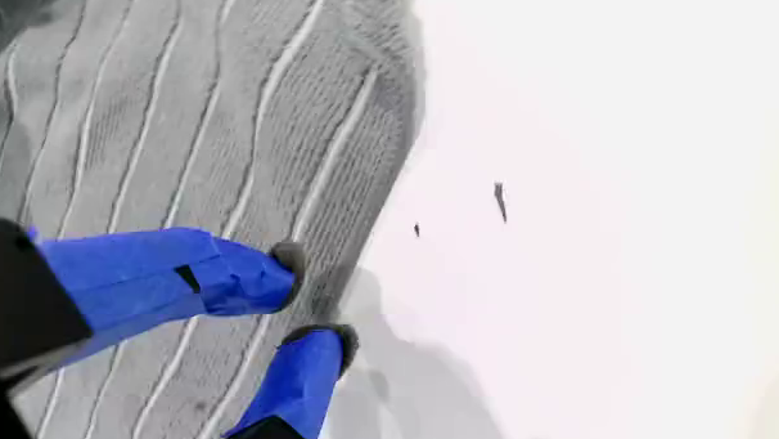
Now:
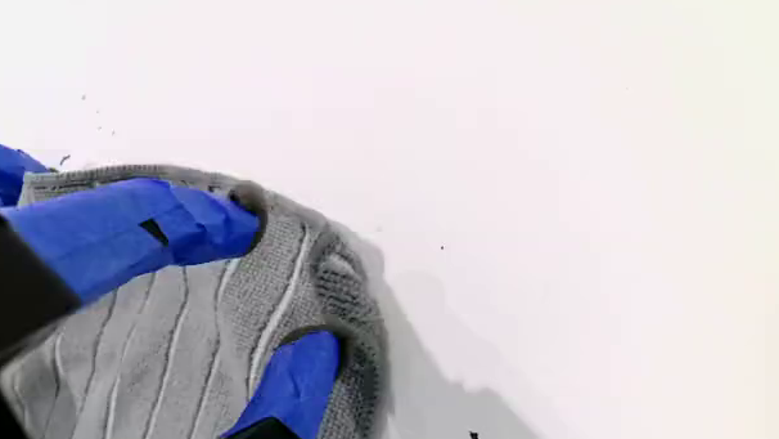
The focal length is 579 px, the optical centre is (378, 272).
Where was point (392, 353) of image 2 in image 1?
[418, 104]
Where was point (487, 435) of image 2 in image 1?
[508, 189]
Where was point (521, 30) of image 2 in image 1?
out of view
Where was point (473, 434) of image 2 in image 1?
[493, 188]
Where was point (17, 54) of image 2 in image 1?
out of view
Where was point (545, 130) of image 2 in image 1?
out of view
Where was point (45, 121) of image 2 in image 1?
out of view
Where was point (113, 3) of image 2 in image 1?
out of view
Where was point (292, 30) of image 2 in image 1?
out of view
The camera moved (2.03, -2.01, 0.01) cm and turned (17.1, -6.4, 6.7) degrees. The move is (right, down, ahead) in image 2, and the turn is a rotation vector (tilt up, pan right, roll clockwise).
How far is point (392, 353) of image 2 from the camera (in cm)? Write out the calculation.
Match in image 1: (418, 104)
Lens distortion: small
With the camera's turn undone = (418, 104) rotated by (-17.1, 6.4, -6.7) degrees = (472, 273)
Shift in x = 472 - 392 = 80 px
Pixels from centre = 472 - 378 = 94 px
Depth = (focal length × move right - pixels from centre × move ahead) / shift = (579 × 2.03 - 94 × 0.01) / 80 = (1175.37 - 0.94) / 80 = 1174.43 / 80 = 14.7 cm
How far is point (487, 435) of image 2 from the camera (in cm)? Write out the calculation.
Match in image 1: (508, 189)
Lens distortion: small
With the camera's turn undone = (508, 189) rotated by (-17.1, 6.4, -6.7) degrees = (577, 344)
Shift in y = 344 - 435 = -91 px
Pixels from centre = 344 - 272 = 72 px
Depth = (focal length × move down - pixels from centre × move ahead) / shift = (579 × (-2.01) - 72 × 0.01) / (-91) = (-1163.79 - 0.72) / (-91) = -1164.51 / (-91) = 12.8 cm
